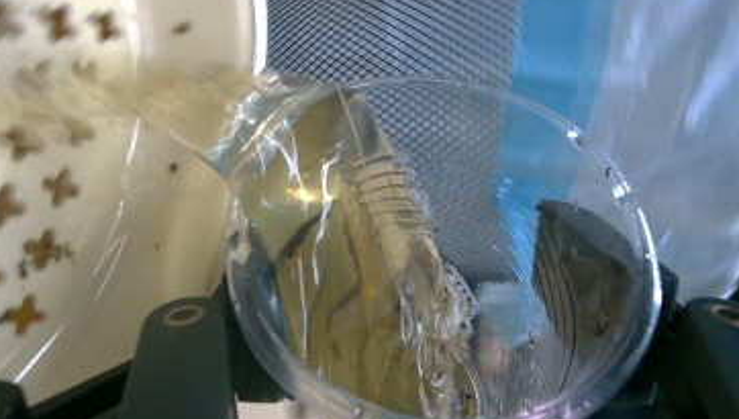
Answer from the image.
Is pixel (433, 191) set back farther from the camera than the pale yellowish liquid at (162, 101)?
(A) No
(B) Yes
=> (B) Yes
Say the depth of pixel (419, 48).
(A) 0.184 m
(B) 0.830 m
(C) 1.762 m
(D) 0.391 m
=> (A) 0.184 m
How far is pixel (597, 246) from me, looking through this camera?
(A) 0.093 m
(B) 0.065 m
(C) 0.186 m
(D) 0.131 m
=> (A) 0.093 m
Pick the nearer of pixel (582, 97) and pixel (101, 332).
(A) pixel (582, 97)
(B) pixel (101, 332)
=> (B) pixel (101, 332)
